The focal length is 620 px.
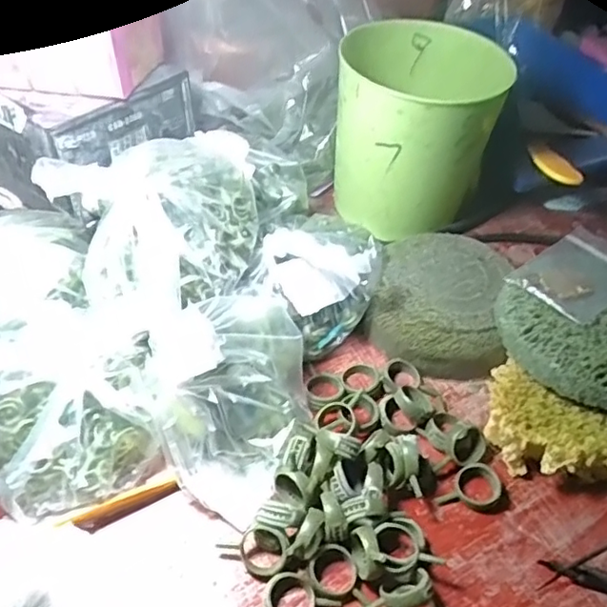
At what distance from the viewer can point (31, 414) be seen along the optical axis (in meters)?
0.297

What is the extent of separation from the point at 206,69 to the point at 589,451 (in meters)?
0.394

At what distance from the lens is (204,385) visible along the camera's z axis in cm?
29.6

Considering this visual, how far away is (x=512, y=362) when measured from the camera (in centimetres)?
33.9

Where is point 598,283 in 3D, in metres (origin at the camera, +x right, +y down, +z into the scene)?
(0.165, -0.011, 0.345)

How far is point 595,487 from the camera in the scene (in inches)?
12.96

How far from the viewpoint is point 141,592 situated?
0.282 meters

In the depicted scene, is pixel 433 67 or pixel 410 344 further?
pixel 433 67

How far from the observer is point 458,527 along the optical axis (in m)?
0.311

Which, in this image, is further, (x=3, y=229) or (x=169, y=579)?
(x=3, y=229)

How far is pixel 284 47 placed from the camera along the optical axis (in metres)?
0.476

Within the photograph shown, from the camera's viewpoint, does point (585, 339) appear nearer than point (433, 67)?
Yes

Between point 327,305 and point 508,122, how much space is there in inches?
8.34

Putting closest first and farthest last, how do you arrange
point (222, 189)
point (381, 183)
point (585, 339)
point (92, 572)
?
point (92, 572) → point (585, 339) → point (222, 189) → point (381, 183)

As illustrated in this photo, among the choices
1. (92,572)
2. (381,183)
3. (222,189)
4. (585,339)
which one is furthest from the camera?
(381,183)

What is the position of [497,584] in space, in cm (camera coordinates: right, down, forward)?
(9.3, 13.4, 29.1)

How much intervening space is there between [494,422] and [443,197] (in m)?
0.183

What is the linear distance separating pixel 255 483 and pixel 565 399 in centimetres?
16.8

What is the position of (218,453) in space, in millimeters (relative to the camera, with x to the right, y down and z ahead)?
(-42, 74, 302)

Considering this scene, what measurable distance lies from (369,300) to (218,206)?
10.6cm

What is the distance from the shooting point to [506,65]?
16.51 inches

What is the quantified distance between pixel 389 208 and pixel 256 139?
11.1 cm

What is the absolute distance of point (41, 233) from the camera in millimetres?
367
